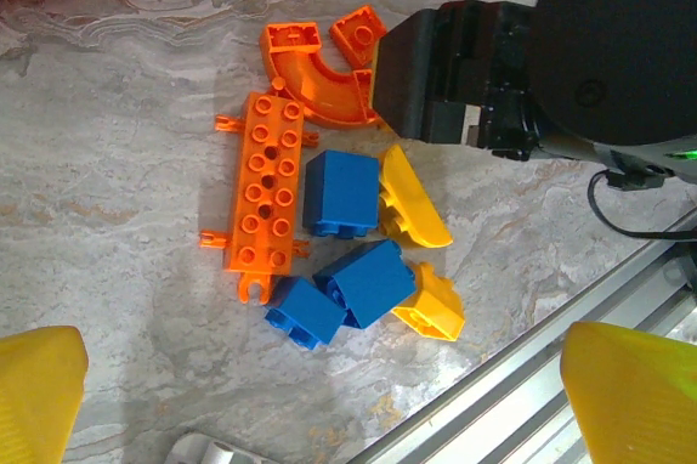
Teleop check — nudging the hand 300 mm forward, would it still be short of the curved orange lego at column 334, row 96?
No.
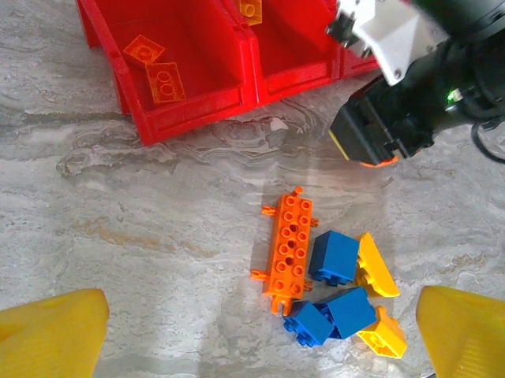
Teleop check — nudging the hand 310 mm forward, would it still be short of the long orange lego at column 285, row 283?
No.
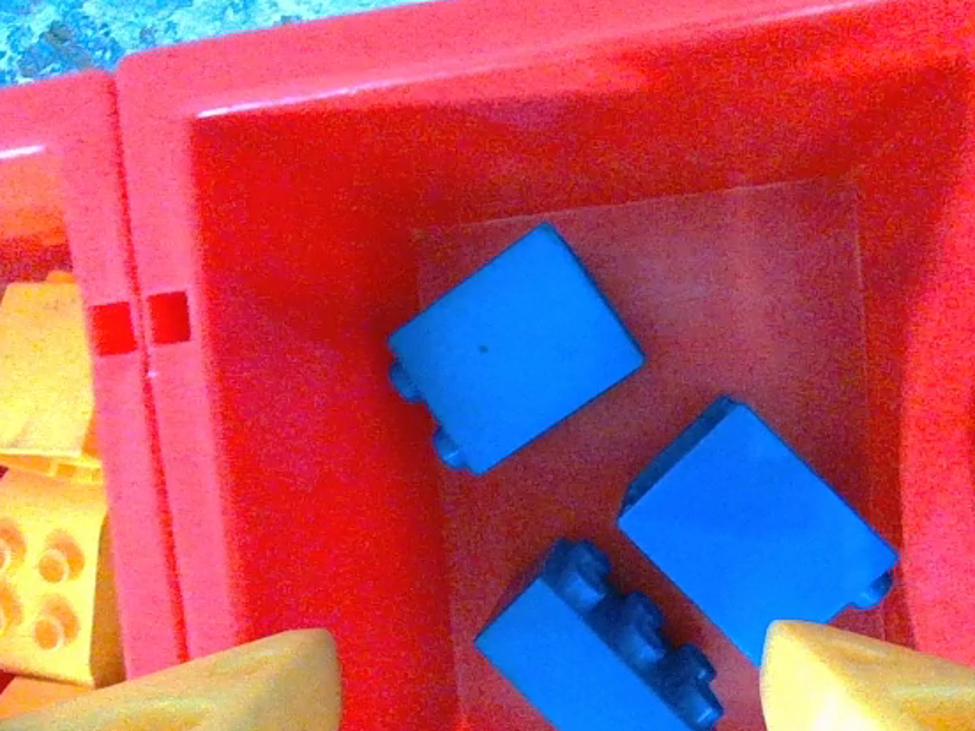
Teleop check — nudging the hand 71 mm forward, would it still be short of the small blue lego at column 730, row 512?
No.
